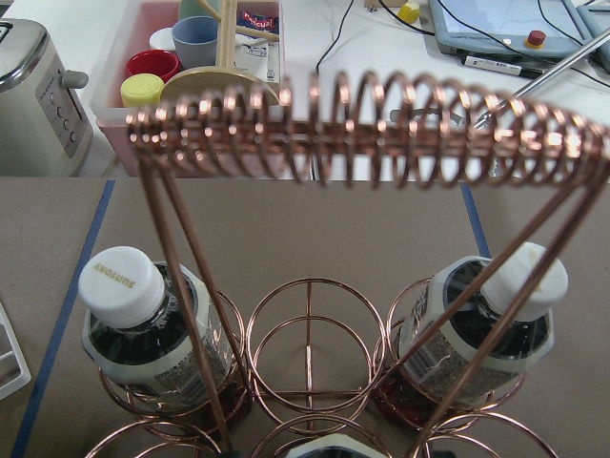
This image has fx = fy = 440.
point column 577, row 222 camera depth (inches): 4
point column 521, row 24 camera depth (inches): 34
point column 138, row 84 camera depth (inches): 23
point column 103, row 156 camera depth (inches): 26
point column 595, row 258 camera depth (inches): 18
